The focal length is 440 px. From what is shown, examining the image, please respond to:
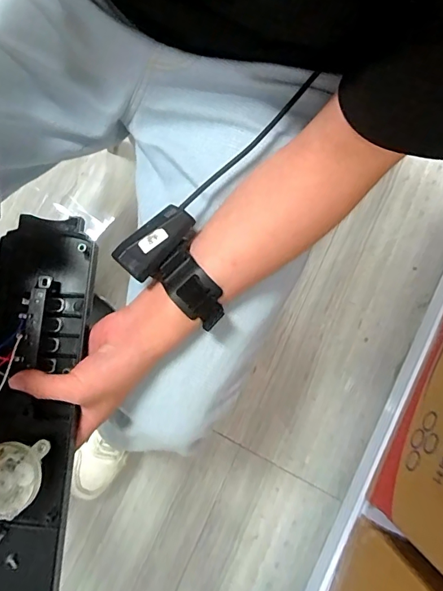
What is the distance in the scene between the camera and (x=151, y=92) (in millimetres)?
396

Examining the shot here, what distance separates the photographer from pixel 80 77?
396 millimetres

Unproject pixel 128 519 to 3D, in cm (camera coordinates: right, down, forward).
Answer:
(-19.0, 43.1, 94.2)

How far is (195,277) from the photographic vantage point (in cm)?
35.3

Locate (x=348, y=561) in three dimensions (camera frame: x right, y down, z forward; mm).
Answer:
(192, 404, 791)

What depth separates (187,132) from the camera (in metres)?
0.408

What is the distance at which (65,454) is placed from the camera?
37.1 cm

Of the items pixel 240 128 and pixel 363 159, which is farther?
pixel 240 128

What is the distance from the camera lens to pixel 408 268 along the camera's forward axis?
3.248 ft

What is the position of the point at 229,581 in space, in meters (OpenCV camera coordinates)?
(0.007, 0.527, 0.943)

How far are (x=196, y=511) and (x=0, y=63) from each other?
0.868 m

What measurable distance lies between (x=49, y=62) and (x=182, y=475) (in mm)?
806

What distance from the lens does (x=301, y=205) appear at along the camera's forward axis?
34.0cm

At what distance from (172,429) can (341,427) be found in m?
0.654

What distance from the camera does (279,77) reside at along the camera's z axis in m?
0.367

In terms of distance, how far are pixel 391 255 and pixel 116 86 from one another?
772mm

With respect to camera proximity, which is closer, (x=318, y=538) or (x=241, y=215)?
(x=241, y=215)

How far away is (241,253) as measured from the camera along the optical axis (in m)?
0.354

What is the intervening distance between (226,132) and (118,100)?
0.115 meters

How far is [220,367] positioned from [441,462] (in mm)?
422

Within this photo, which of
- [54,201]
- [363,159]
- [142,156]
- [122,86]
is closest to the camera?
[363,159]

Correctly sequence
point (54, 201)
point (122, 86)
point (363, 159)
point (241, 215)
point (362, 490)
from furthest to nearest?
point (54, 201) → point (362, 490) → point (122, 86) → point (241, 215) → point (363, 159)
